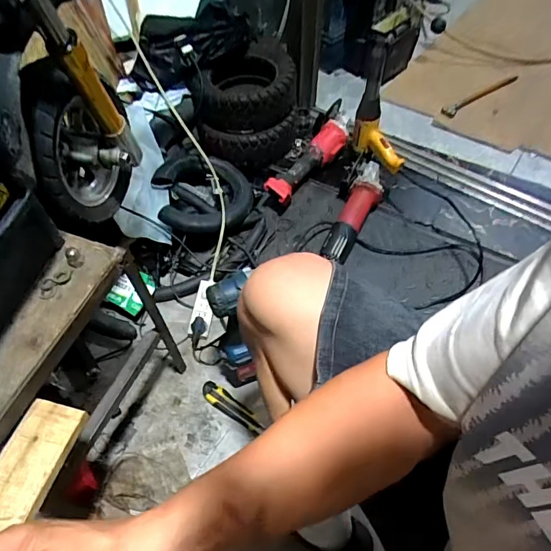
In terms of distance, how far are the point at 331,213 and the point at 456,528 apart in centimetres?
84.1

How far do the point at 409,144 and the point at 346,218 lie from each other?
0.36 m

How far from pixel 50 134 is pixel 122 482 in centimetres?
56.7

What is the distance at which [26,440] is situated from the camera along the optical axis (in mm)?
468

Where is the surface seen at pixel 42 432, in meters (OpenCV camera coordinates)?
(-0.282, 0.190, 0.478)

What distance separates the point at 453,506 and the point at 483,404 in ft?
0.41

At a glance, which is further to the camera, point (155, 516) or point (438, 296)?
point (438, 296)

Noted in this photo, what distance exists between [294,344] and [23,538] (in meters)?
0.28

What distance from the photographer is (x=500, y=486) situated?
0.29m

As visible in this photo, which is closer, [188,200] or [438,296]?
[438,296]

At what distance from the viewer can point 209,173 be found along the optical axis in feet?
3.82

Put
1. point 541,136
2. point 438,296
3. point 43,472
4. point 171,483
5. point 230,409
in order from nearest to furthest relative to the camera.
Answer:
point 43,472 < point 171,483 < point 230,409 < point 438,296 < point 541,136

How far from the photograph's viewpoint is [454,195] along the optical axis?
1135mm

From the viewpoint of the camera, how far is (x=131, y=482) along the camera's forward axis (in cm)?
71.4

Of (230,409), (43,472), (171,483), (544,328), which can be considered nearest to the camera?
(544,328)

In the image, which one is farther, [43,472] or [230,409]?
[230,409]

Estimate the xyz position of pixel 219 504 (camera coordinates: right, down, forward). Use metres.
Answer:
(-0.037, 0.153, 0.259)

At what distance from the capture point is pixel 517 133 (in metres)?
1.47

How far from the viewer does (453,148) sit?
1.26 m

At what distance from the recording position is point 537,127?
1.48m

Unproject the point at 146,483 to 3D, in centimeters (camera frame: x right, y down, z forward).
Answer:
(-23.7, 38.3, 71.9)

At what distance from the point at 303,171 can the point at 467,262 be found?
43.4 centimetres

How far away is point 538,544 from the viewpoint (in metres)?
0.27
